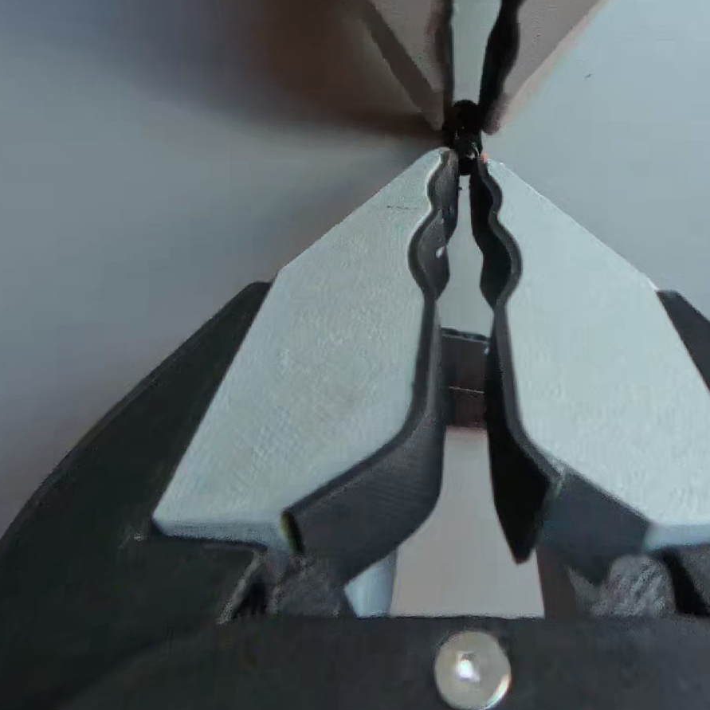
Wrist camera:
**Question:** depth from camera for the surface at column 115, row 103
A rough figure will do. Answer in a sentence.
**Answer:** From the viewpoint of this photo, the surface at column 115, row 103 is 0.16 m away.

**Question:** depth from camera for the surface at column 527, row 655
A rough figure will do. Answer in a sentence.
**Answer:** From the viewpoint of this photo, the surface at column 527, row 655 is 0.05 m away.

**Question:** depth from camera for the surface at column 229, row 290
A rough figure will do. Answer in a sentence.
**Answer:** From the viewpoint of this photo, the surface at column 229, row 290 is 0.17 m away.

